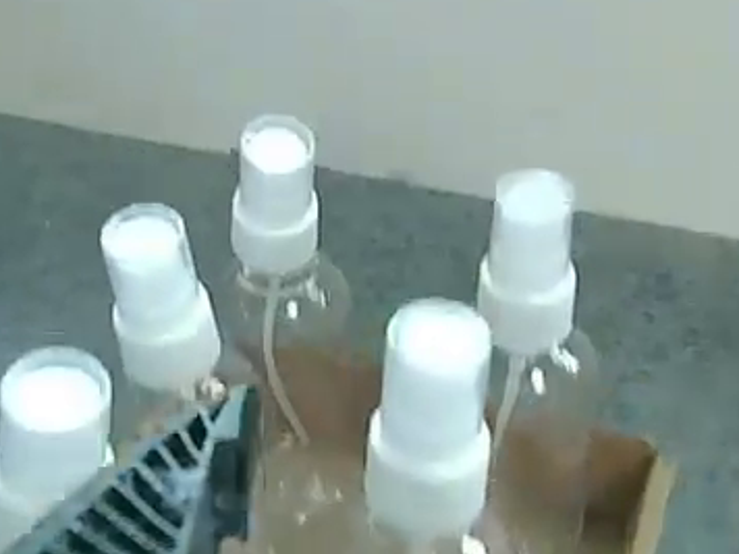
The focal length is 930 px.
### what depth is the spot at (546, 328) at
The camera is 8.7 inches from the spot at (546, 328).

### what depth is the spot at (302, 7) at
The camera is 16.7 inches from the spot at (302, 7).

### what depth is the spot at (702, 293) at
The camera is 15.3 inches from the spot at (702, 293).

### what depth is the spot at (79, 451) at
The camera is 6.2 inches from the spot at (79, 451).

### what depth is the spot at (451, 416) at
The camera is 6.9 inches from the spot at (451, 416).

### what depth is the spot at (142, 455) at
The camera is 4.3 inches from the spot at (142, 455).

